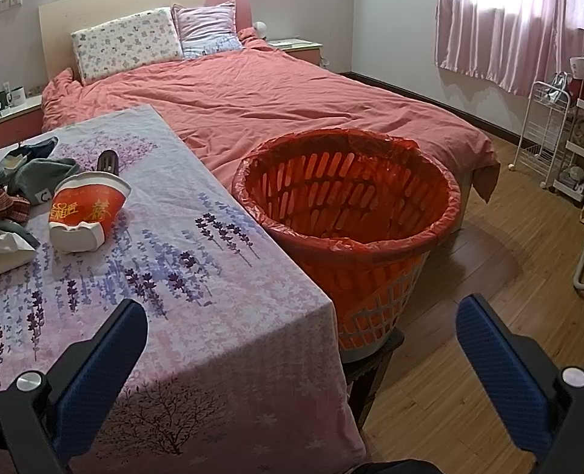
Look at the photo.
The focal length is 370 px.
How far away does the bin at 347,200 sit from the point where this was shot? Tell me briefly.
It's roughly 587 millimeters from the lens.
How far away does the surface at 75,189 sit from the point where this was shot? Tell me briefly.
It's roughly 339 millimeters from the lens.
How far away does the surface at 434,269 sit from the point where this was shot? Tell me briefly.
It's roughly 1319 millimeters from the lens.
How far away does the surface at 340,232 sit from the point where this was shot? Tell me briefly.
It's roughly 616 millimeters from the lens.
